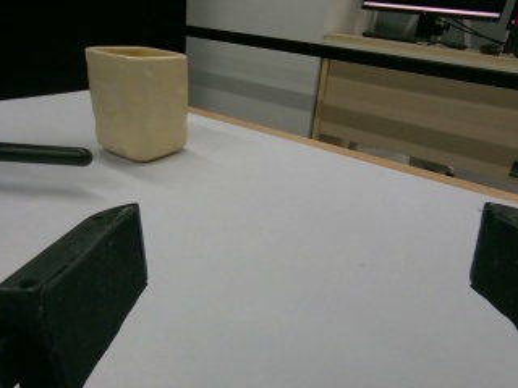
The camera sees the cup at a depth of three hundred forty millimetres.
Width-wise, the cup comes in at ninety-eight millimetres.
